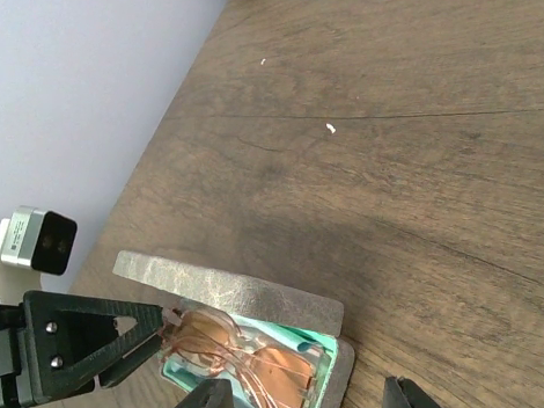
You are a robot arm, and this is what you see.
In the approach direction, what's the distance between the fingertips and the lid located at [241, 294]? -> around 8.8 cm
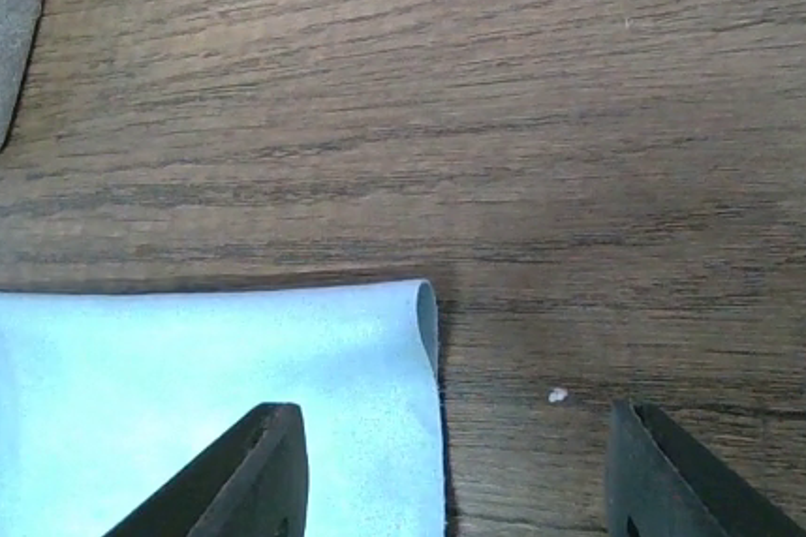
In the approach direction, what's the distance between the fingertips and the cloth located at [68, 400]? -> around 5.7 cm
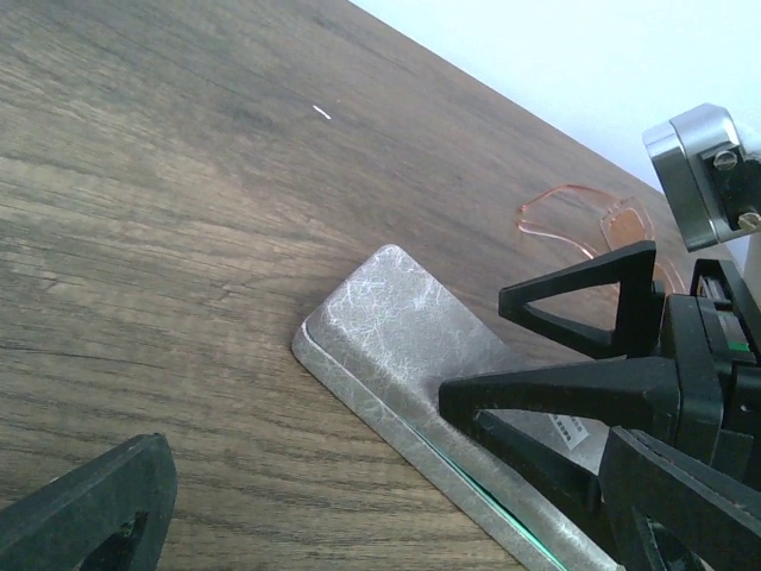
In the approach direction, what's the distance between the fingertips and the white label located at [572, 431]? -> around 9.6 cm
